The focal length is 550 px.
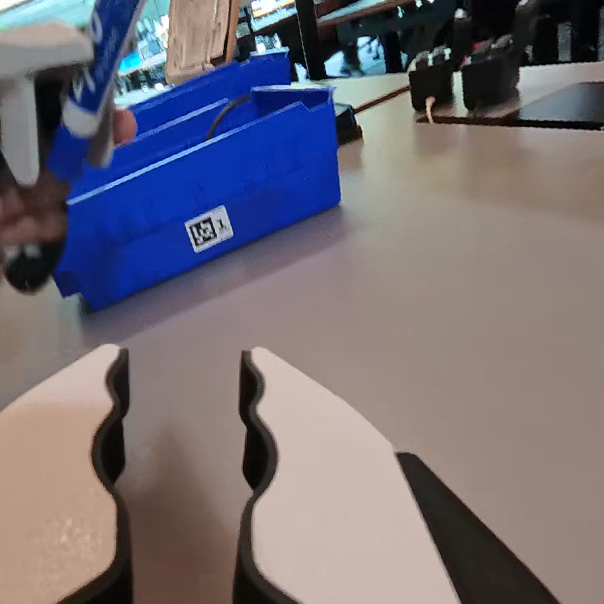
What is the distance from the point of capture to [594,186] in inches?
17.99

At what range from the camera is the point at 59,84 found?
0.273 meters

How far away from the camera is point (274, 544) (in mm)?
74

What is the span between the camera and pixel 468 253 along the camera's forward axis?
416mm

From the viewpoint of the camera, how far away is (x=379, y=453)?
0.098m

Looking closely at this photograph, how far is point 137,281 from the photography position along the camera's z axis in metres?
0.505

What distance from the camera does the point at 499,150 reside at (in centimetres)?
58.4

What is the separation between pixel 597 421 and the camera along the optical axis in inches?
9.91

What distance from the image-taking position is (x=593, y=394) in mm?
267
